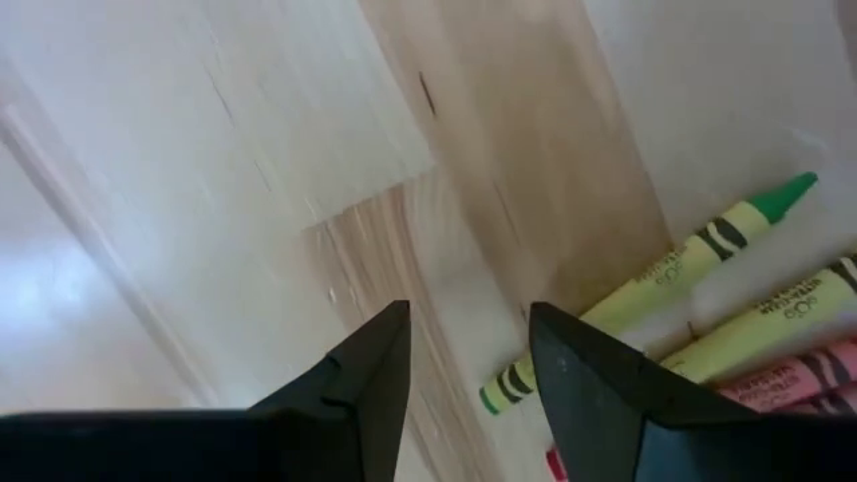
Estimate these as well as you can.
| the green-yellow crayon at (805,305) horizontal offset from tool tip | 8 centimeters to the right |
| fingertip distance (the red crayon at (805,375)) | 8 centimeters |
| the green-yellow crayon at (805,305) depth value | 10 centimeters |
